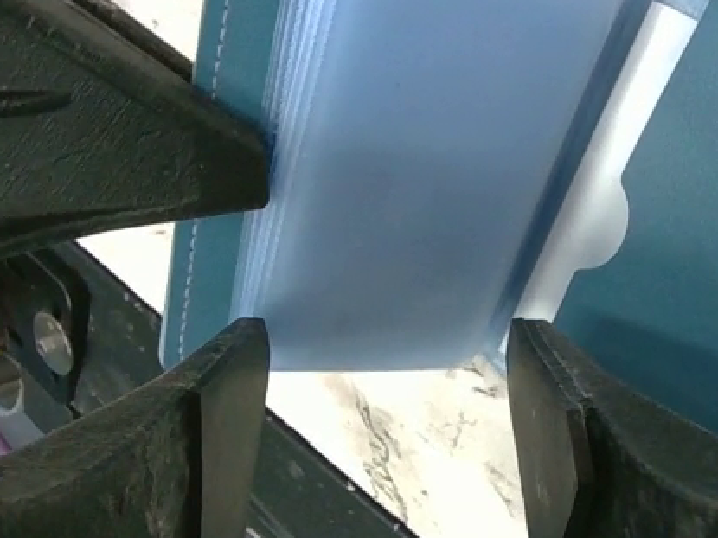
The depth gap between pixel column 613, row 466 and the farther pixel column 104, row 42 is 3.7 centimeters.
Out of pixel column 255, row 4 and pixel column 201, row 262, closest to the camera is pixel column 255, row 4.
From the lens, pixel column 435, row 531 is about 22.8 centimeters away.
A string stretched from pixel column 255, row 4 to pixel column 104, row 42 would measure 2.3 centimeters.
In camera coordinates, pixel column 687, row 92 has a depth of 12.8 centimeters.
The estimated distance from pixel column 687, row 92 to pixel column 201, row 262 is 9.3 centimeters.
Relative to the camera, pixel column 476, row 445 sits at a depth of 20.6 centimeters.
The real-world distance between pixel column 476, row 445 and pixel column 613, row 466 is approximately 13.1 centimeters.
